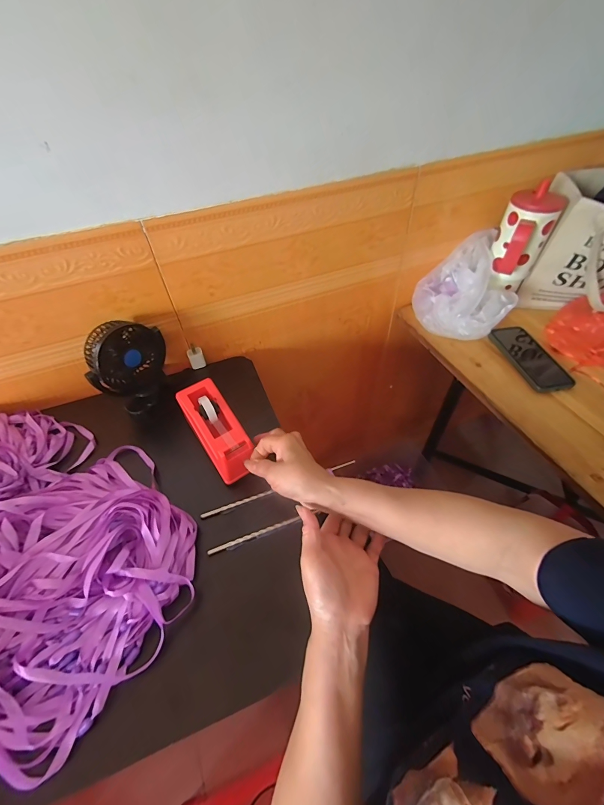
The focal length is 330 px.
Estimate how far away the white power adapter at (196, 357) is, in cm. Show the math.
Edge pixels: (192, 344), (200, 369)
Actual size ≈ 4.8 cm
Size in pixels = √((200 − 192)² + (369 − 344)²) = 26 px
Distance from the camera = focal length × actual size ÷ size in pixels = 330 × 4.8 ÷ 26 = 60.9 cm
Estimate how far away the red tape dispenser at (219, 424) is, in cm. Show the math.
Edge pixels: (191, 385), (245, 476)
Actual size ≈ 15.4 cm
Size in pixels = √((245 − 191)² + (476 − 385)²) = 106 px
Distance from the camera = focal length × actual size ÷ size in pixels = 330 × 15.4 ÷ 106 = 47.9 cm
